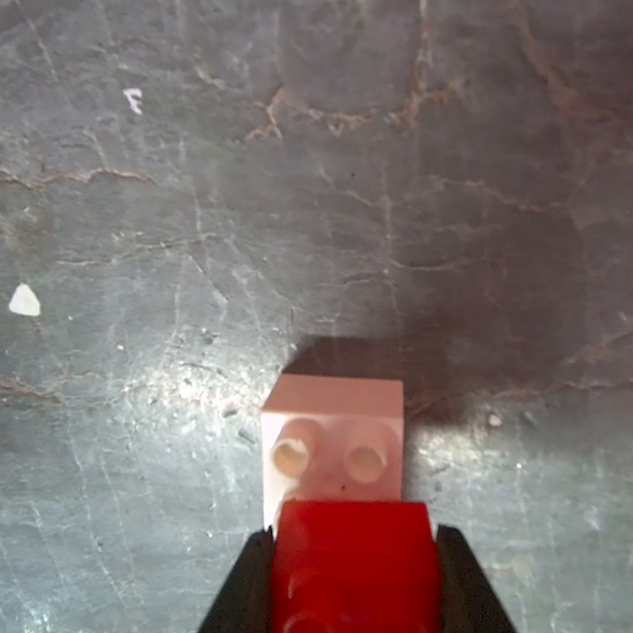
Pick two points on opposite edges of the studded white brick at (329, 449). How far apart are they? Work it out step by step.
True size ~ 3.1 cm
Edge pixels: (262, 451), (403, 448)
Size in pixels = sqrt((403 - 262)**2 + (451 - 448)**2) = 141 px
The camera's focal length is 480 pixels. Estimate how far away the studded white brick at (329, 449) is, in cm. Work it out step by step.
Distance = focal length * true size / size in pixels = 480 * 3.1 / 141 = 10.6 cm
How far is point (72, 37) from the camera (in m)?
0.11
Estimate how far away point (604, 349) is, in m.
0.11
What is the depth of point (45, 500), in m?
0.14
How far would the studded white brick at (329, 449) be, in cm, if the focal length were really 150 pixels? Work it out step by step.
Distance = focal length * true size / size in pixels = 150 * 3.1 / 141 = 3.3 cm
